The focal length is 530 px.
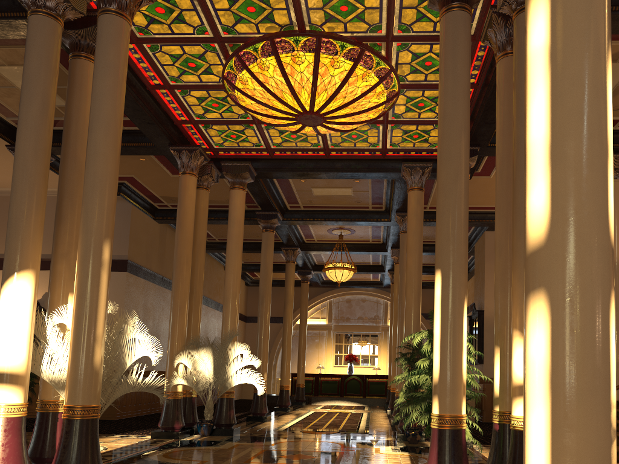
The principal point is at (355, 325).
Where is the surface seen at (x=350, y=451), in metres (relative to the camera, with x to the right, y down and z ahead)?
(0.03, 2.18, 9.11)

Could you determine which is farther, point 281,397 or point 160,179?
point 281,397

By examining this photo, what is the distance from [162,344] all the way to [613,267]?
16.5m

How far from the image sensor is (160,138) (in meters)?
10.4

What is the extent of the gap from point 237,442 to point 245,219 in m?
8.11

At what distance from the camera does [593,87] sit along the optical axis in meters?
2.11

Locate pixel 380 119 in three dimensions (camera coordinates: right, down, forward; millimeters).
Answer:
(512, -3935, 10050)

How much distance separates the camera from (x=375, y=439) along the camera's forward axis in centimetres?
1086

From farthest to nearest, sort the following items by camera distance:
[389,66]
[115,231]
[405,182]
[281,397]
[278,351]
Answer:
1. [278,351]
2. [281,397]
3. [115,231]
4. [405,182]
5. [389,66]

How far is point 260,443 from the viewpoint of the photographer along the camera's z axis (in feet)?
32.4

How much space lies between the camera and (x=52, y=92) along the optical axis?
6.08m

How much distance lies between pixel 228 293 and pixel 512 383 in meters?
7.37

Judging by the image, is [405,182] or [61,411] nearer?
[61,411]

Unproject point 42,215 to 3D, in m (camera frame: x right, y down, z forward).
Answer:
(-3.52, -1.24, 5.96)

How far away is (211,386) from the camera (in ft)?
36.0

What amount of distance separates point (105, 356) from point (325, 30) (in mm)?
5362

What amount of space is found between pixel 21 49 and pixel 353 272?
11.2 meters

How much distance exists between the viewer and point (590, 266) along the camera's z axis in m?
2.04

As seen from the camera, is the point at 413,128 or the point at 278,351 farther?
the point at 278,351

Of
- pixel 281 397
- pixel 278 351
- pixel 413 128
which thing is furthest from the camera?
pixel 278 351

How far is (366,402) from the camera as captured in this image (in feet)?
76.2

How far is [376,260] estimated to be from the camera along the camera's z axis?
72.8 feet

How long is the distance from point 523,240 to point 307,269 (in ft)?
58.3
